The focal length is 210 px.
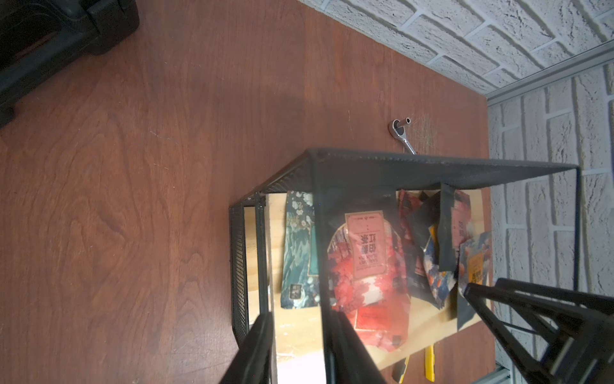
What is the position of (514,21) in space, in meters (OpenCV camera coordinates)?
(0.436, -0.333, 0.443)

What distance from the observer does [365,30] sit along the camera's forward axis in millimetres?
447

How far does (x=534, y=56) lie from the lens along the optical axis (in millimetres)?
518

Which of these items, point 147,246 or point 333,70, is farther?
point 333,70

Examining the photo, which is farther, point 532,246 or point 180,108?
point 532,246

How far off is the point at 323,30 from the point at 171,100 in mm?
296

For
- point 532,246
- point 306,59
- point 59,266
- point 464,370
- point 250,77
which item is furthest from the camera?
point 532,246

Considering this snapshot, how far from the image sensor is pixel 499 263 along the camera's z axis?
645 mm

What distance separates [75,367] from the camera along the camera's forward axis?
23.0 cm

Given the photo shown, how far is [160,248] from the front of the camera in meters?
0.268

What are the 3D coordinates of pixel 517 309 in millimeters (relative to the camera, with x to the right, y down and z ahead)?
(192, 97, 192)

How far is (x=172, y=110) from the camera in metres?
0.283

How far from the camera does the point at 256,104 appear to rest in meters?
0.333

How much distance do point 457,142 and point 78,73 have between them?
71.5 centimetres

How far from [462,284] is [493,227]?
0.619 meters

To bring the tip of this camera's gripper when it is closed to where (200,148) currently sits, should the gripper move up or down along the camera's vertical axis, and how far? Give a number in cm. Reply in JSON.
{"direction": "up", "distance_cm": 10.9}

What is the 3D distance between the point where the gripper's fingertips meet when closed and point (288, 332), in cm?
7.1

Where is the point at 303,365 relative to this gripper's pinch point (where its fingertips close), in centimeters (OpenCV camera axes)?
(0.0, 6.7, 6.1)

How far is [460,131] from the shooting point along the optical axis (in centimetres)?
55.8

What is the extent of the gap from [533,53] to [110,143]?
861 millimetres

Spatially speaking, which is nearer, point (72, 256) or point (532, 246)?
point (72, 256)

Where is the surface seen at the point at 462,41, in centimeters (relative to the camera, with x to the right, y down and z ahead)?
(36.6, -32.8, 49.3)

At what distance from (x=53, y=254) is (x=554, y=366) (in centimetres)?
46.6

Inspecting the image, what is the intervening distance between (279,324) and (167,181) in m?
0.226

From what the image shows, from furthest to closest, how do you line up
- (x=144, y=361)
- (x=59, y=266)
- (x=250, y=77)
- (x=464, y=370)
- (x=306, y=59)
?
(x=464, y=370), (x=306, y=59), (x=250, y=77), (x=144, y=361), (x=59, y=266)

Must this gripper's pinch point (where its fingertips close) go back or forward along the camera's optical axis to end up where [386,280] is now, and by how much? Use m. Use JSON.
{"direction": "forward", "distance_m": 0.084}

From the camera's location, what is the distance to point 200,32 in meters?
0.305
